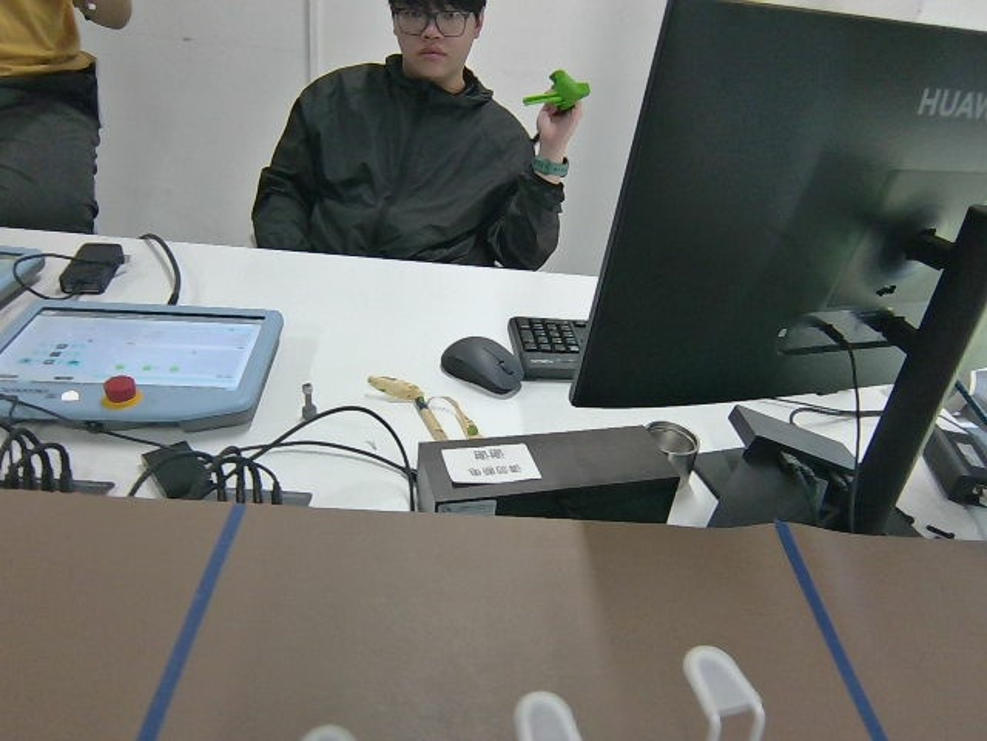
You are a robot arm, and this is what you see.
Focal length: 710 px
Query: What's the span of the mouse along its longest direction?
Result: Around 9.8 cm
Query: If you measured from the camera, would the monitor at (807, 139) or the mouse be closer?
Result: The monitor
